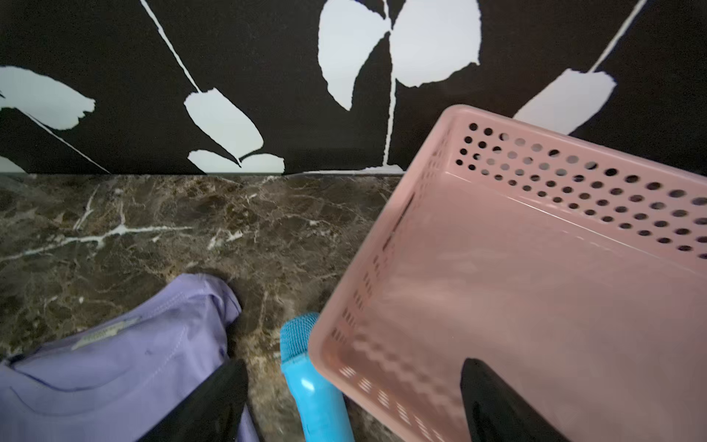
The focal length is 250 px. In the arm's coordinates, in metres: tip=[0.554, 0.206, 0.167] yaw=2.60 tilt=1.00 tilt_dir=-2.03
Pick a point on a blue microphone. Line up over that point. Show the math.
Blue microphone: pixel (317, 396)
Going straight down, the gripper lands at: (372, 378)
Offset right in the image ≈ -0.038 m
Offset up in the image ≈ -0.012 m
Image right, in the arm's axes = (cos(yaw), sin(yaw)) = (cos(2.60), sin(2.60)) = (-0.857, 0.516)
Image up, in the arm's axes = (-sin(yaw), cos(yaw)) = (-0.516, -0.857)
Move = offset right * image right + offset up * image up = -0.038 * (-0.857, 0.516) + (-0.012) * (-0.516, -0.857) = (0.039, -0.009) m
Target = tip + move = (0.554, 0.206) + (0.039, -0.009) = (0.593, 0.197) m
Length of the move = sqrt(0.039^2 + (-0.009)^2) = 0.040 m
Already lined up (within 0.02 m)? 0.040 >= 0.02, so no
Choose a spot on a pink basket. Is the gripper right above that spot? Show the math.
Pink basket: pixel (531, 258)
Going straight down, the gripper lands at: (372, 378)
Offset right in the image ≈ 0.162 m
Offset up in the image ≈ 0.097 m
Image right, in the arm's axes = (cos(yaw), sin(yaw)) = (cos(2.60), sin(2.60)) = (-0.857, 0.516)
Image up, in the arm's axes = (-sin(yaw), cos(yaw)) = (-0.516, -0.857)
Move = offset right * image right + offset up * image up = 0.162 * (-0.857, 0.516) + 0.097 * (-0.516, -0.857) = (-0.189, 0.000) m
Target = tip + move = (0.554, 0.206) + (-0.189, 0.000) = (0.365, 0.206) m
Length of the move = sqrt((-0.189)^2 + 0.000^2) = 0.189 m
Lined up (within 0.02 m)? 0.189 >= 0.02, so no
